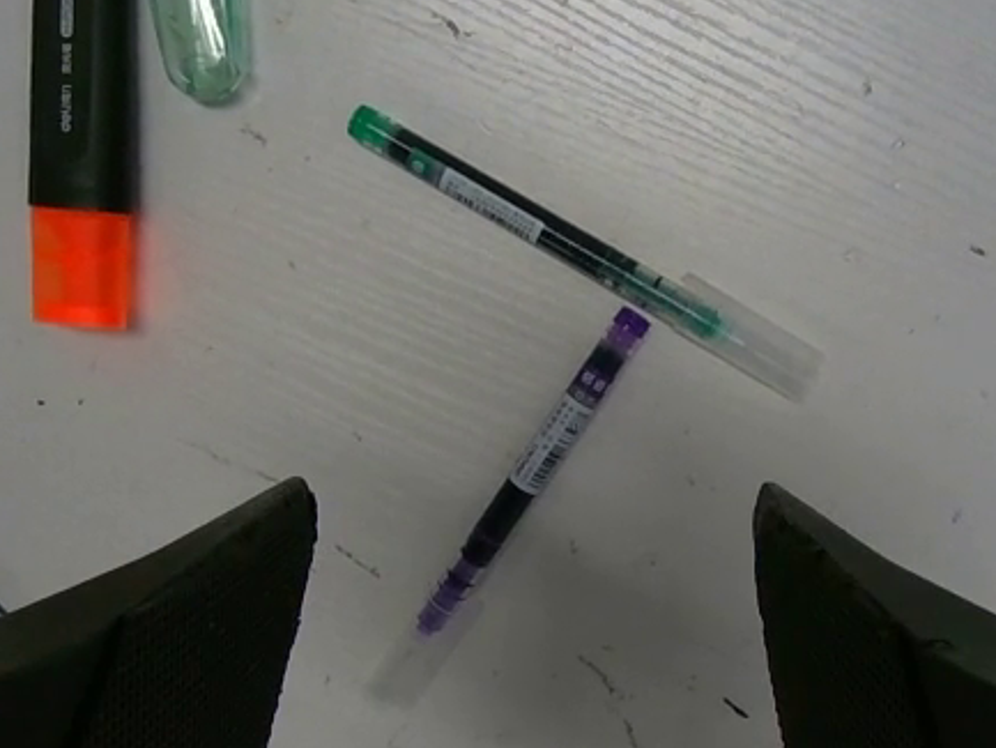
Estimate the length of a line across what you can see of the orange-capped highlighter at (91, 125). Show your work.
Actual span ≈ 2.6 cm
Opposite edges: (31, 125), (134, 125)
Apparent span = 134 − 31 = 103 px
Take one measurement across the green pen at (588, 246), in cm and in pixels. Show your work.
Actual span ≈ 14.3 cm
Opposite edges: (357, 109), (810, 378)
Apparent span = √((810 − 357)² + (378 − 109)²) = 527 px
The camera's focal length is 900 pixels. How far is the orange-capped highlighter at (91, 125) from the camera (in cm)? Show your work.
Distance = focal length × actual span / apparent span = 900 × 2.6 / 103 = 22.7 cm
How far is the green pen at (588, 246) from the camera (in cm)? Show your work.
Distance = focal length × actual span / apparent span = 900 × 14.3 / 527 = 24.4 cm
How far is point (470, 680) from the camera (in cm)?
27.7
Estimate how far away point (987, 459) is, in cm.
25.0
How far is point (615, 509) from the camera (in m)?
0.262
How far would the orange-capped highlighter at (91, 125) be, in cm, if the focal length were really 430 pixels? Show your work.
Distance = focal length × actual span / apparent span = 430 × 2.6 / 103 = 10.9 cm
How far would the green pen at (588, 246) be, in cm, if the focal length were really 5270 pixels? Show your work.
Distance = focal length × actual span / apparent span = 5270 × 14.3 / 527 = 143.0 cm
